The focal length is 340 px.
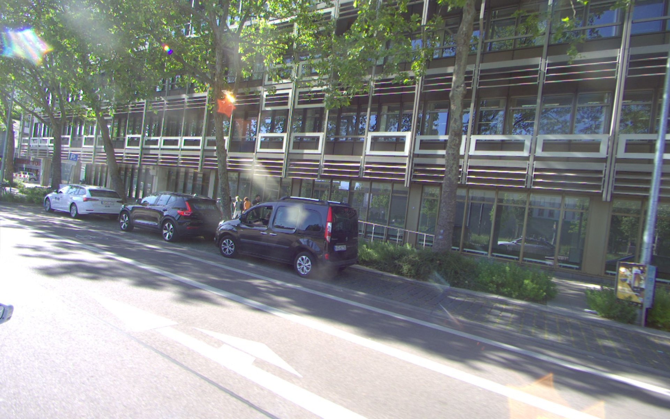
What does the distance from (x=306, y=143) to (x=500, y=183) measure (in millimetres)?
11004

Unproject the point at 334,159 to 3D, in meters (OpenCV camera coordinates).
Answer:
(-0.13, -3.07, 18.37)

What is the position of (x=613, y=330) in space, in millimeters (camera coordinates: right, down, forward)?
(5536, 2139, 6888)

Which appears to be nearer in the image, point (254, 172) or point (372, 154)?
point (372, 154)

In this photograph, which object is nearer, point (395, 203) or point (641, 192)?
point (641, 192)

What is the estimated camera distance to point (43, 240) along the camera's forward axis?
882 cm

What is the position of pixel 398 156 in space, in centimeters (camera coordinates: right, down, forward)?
(317, -304, 1757)

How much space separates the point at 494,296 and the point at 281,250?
5.31 meters

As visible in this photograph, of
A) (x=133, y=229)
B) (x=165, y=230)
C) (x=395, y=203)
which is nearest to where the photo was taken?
(x=165, y=230)

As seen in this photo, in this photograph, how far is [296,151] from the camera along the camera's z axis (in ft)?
64.6

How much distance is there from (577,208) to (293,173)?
1359cm

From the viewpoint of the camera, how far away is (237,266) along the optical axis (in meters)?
8.91

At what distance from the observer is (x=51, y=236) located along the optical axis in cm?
954

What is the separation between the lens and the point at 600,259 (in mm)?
13412

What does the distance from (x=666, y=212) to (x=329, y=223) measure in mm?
13630

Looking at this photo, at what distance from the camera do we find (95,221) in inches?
589

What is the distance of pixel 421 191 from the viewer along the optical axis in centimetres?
1716

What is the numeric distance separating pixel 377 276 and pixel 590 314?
4.95 meters

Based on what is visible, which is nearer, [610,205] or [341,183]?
[610,205]

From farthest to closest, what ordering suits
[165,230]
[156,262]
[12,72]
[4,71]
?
1. [4,71]
2. [12,72]
3. [165,230]
4. [156,262]

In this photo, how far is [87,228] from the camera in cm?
1276

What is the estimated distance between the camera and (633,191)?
12.1m

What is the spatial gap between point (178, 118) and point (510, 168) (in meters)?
24.2
